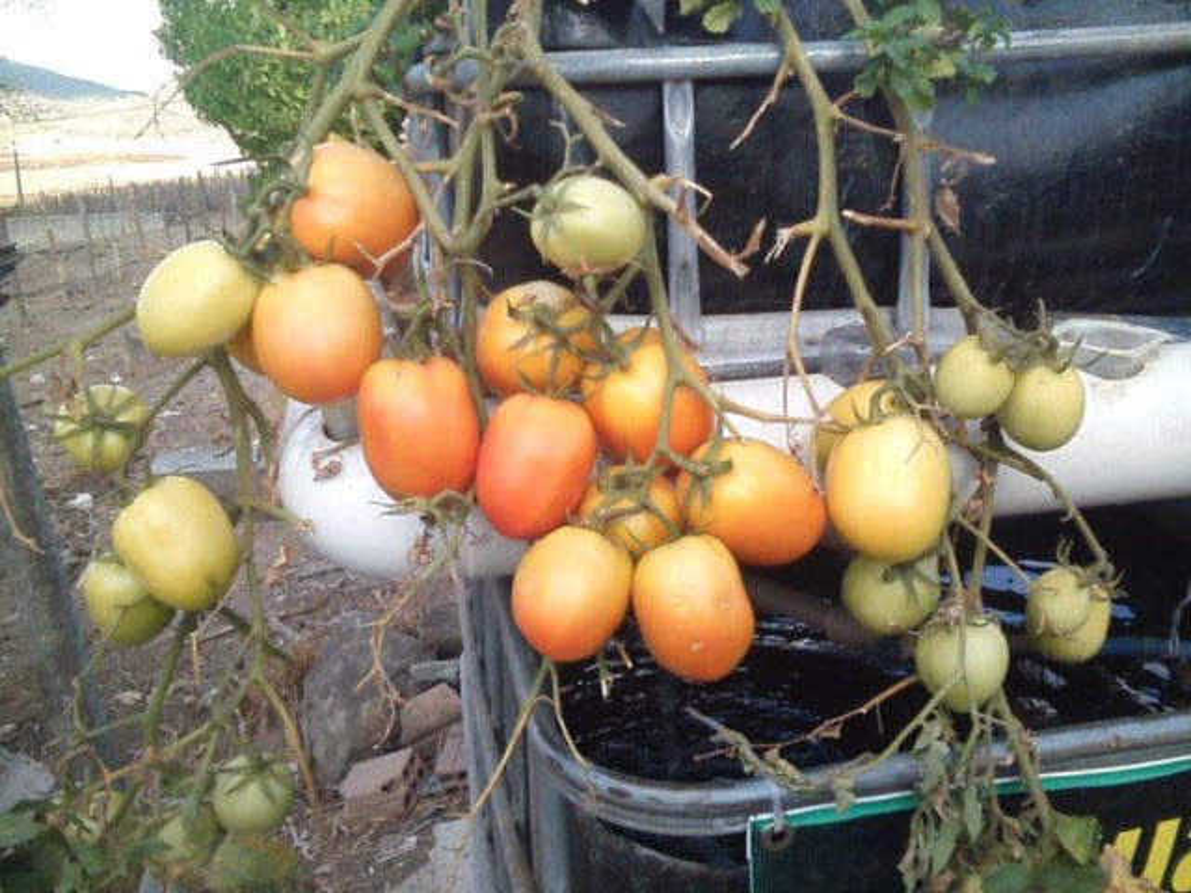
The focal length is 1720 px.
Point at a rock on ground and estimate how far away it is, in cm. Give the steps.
Location: (350, 704)
Edges: (319, 782), (388, 629)
Size in pixels = sqrt((388 - 319)**2 + (782 - 629)**2) = 168 px
Real size ~ 25.0 cm
Distance from the camera = focal length * real size / size in pixels = 1720 * 25.0 / 168 = 256.0 cm
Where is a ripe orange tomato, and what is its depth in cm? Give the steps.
Location: (890, 488)
Edges: (886, 562), (892, 415)
Size in pixels = sqrt((892 - 886)**2 + (562 - 415)**2) = 147 px
Real size ~ 7.1 cm
Distance from the camera = focal length * real size / size in pixels = 1720 * 7.1 / 147 = 83.1 cm
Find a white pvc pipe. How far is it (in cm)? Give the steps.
Location: (367, 510)
Edges: (278, 460), (505, 573)
Size in pixels = sqrt((505 - 278)**2 + (573 - 460)**2) = 254 px
Real size ~ 14.1 cm
Distance from the camera = focal length * real size / size in pixels = 1720 * 14.1 / 254 = 95.5 cm
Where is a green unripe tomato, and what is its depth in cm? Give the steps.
Location: (588, 226)
Edges: (531, 222), (644, 229)
Size in pixels = sqrt((644 - 531)**2 + (229 - 222)**2) = 113 px
Real size ~ 5.4 cm
Distance from the camera = focal length * real size / size in pixels = 1720 * 5.4 / 113 = 82.2 cm
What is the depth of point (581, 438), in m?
0.85
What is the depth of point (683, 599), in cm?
81.6
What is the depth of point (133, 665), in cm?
292.7
